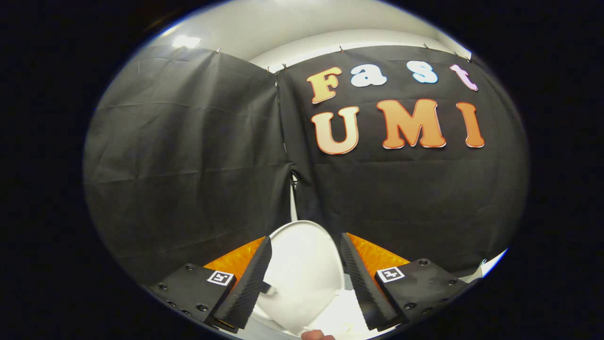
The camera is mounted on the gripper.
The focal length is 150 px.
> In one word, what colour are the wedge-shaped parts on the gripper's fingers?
Orange
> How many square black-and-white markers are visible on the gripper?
There are two square markers visible on the gripper.
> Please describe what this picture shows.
A wide-angle view shows a two-fingered gripper in front of a rounded white object, with dark cloth hanging behind it and decorative letters spelling "Fast UMI" on the cloth.
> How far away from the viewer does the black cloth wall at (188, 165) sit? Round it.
The black cloth wall at (188, 165) sits about 63 cm away.
